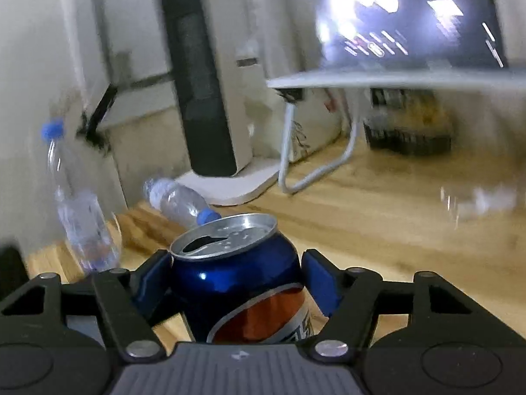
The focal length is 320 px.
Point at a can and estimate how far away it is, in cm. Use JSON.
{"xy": [236, 275], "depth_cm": 11.0}
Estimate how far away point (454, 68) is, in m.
0.280
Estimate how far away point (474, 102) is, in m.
0.533
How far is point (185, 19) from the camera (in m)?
0.540
